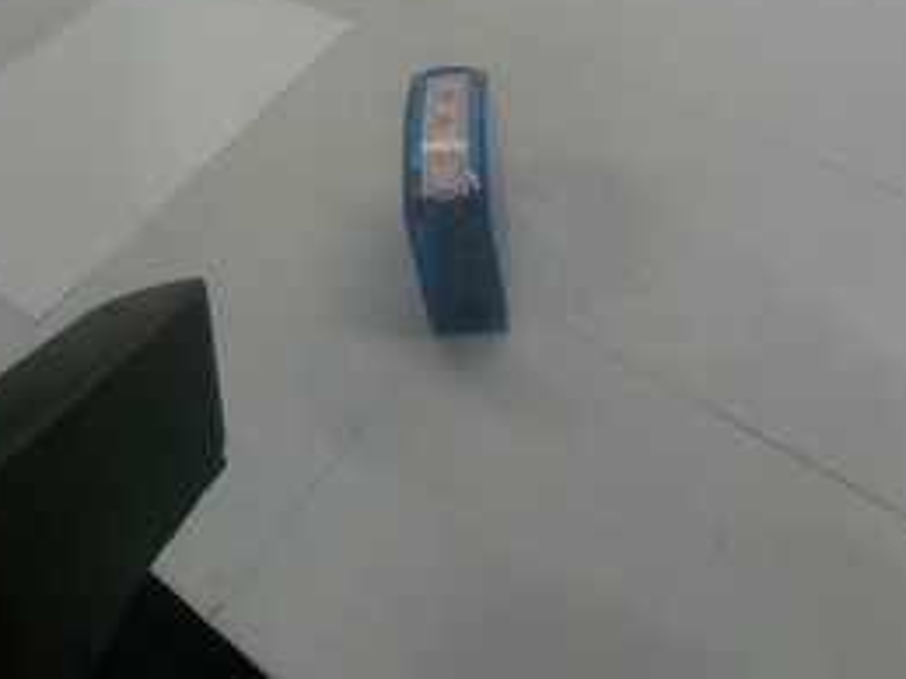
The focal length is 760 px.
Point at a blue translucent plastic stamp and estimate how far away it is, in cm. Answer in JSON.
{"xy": [449, 190], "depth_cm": 16.9}
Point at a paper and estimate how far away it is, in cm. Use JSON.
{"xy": [33, 180], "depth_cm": 25.5}
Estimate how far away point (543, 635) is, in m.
0.169
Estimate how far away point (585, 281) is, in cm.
21.8
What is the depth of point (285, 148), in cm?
25.5
